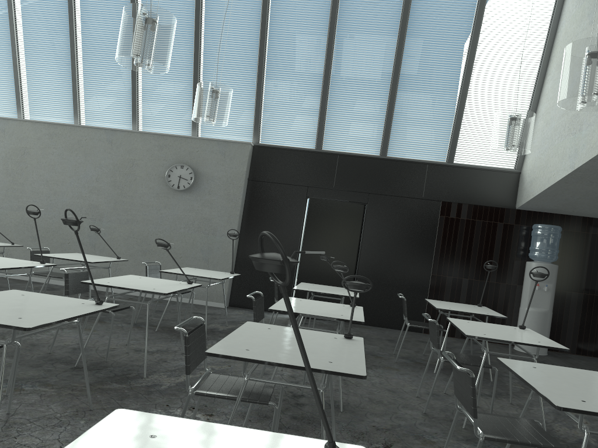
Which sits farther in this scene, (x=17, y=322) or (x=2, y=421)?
(x=2, y=421)

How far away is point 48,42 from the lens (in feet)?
26.7

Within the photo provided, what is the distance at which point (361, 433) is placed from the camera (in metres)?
3.33

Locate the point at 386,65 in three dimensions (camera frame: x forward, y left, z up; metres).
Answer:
(7.50, -1.26, 2.30)

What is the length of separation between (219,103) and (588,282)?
5.81m

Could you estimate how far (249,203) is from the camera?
26.3 ft

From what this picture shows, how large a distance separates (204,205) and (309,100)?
2.26 metres

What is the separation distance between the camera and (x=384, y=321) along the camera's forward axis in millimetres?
7742

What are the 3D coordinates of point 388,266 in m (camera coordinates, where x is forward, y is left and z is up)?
(7.75, -1.33, -0.63)

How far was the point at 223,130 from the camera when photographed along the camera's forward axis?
26.6 feet

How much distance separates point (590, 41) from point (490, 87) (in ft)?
14.3

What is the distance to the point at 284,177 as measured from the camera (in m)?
7.97

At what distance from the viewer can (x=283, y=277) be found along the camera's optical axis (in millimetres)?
7919

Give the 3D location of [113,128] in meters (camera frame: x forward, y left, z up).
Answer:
(8.11, 2.91, 1.50)

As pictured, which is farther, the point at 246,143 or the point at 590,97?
the point at 246,143

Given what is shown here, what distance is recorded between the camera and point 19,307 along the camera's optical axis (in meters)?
2.71

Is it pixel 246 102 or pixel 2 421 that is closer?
pixel 2 421

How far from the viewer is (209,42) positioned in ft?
25.5

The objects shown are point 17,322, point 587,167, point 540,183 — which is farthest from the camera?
point 540,183

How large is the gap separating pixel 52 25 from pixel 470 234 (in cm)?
715

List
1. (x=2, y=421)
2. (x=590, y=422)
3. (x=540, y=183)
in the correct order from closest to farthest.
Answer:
(x=2, y=421)
(x=590, y=422)
(x=540, y=183)

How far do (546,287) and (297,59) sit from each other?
4.77 m

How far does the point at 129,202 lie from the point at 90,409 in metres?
5.25
